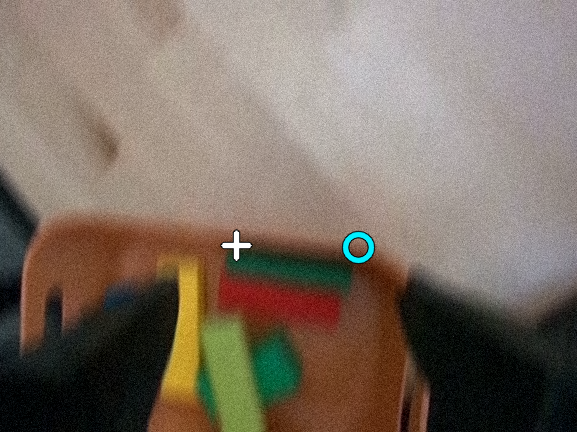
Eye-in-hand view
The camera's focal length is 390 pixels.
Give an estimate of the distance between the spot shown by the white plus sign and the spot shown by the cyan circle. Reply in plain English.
Measured point to point, the spot shown by the white plus sign and the spot shown by the cyan circle are 0.078 m apart.
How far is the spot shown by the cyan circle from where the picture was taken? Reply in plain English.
The distance from the camera to the spot shown by the cyan circle is 0.248 m.
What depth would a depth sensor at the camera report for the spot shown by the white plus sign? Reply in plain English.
Along the camera's viewing axis, the spot shown by the white plus sign is 0.250 m out.
